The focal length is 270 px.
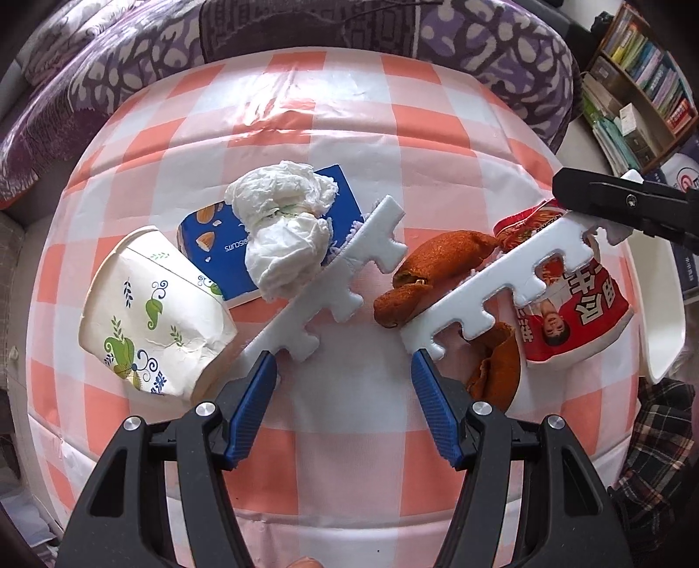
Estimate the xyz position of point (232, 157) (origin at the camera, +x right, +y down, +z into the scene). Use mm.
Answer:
(-73, -86, 150)

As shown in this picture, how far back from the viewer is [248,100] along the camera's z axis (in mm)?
168

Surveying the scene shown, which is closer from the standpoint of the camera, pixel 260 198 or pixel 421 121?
pixel 260 198

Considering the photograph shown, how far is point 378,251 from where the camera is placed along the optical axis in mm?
119

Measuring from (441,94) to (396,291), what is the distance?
0.198 metres

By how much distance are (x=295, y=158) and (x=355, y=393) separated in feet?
0.461

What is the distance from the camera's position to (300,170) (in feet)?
0.335

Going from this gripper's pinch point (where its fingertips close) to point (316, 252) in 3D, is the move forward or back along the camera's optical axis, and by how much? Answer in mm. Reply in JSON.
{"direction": "back", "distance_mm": 37}

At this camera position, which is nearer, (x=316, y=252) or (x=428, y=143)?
(x=316, y=252)

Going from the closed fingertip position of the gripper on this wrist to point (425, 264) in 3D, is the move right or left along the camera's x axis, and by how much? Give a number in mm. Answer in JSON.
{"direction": "right", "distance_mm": 38}

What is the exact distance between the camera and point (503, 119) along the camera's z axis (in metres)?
0.190

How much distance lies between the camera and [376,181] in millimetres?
152

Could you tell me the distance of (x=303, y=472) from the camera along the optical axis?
117 millimetres

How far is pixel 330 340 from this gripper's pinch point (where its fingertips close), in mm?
12

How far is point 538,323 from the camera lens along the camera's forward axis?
0.377 feet

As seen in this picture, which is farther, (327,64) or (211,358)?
(327,64)

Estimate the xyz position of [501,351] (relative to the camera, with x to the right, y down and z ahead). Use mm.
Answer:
(75, 30, 111)

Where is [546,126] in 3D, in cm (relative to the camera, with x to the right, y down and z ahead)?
(28.9, -23.3, 24.9)

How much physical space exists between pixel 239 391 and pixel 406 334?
0.080 m

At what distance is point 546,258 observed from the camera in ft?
0.299

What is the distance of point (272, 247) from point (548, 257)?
0.370 ft

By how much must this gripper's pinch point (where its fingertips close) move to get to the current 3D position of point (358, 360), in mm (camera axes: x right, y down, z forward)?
(7, 1, 2)

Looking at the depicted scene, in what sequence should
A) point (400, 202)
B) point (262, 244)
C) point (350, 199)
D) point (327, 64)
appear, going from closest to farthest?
point (262, 244) < point (350, 199) < point (400, 202) < point (327, 64)

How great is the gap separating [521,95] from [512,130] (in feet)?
0.485

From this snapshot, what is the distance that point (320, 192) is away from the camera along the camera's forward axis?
103 millimetres

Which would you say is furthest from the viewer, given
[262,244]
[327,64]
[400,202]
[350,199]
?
[327,64]

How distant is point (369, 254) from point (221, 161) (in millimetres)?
119
